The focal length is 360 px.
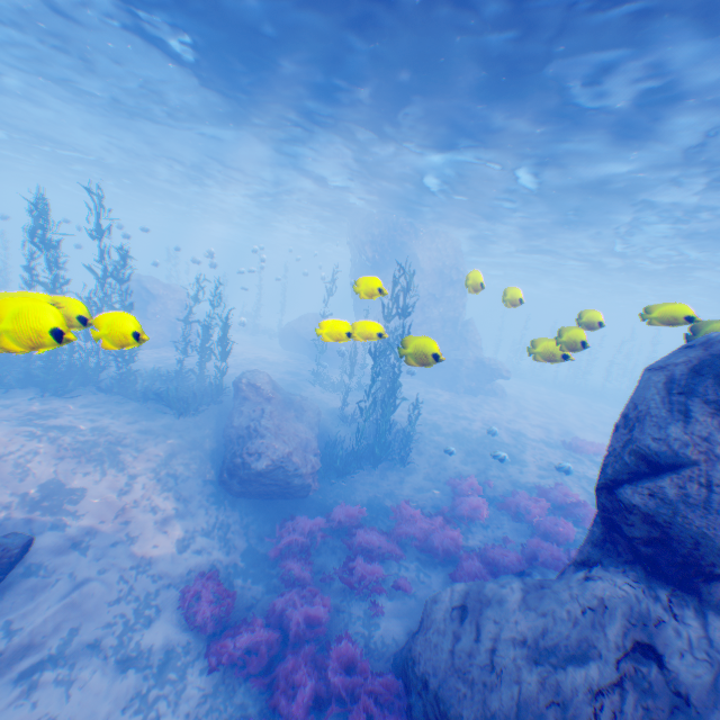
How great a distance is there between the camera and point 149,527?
975 centimetres

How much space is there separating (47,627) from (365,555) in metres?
7.35

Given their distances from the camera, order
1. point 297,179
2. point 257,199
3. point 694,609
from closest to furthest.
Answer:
point 694,609, point 297,179, point 257,199

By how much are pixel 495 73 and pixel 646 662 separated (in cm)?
1312

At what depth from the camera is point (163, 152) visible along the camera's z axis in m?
23.3

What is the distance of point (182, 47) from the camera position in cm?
1169

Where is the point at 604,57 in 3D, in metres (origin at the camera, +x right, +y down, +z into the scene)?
(6.02, -7.43, 8.85)

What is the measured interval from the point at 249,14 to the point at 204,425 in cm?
1320

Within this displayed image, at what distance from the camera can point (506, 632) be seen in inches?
223

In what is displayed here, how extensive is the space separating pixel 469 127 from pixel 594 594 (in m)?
14.4

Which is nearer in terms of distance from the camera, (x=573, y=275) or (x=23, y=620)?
(x=23, y=620)

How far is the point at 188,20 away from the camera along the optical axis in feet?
34.0

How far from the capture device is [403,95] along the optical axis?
12000mm

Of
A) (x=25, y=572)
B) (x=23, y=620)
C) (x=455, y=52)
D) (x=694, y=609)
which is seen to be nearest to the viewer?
(x=694, y=609)

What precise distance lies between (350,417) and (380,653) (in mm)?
10948

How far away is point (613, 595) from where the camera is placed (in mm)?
4984

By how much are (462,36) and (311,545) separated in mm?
14719

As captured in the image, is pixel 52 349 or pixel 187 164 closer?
pixel 52 349

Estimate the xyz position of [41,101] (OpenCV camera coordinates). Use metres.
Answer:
(-16.50, -13.36, 18.62)

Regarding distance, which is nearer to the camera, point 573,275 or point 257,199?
point 257,199

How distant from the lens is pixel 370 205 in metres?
26.8

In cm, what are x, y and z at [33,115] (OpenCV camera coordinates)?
(-1901, -1423, 2094)

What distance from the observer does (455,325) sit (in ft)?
104
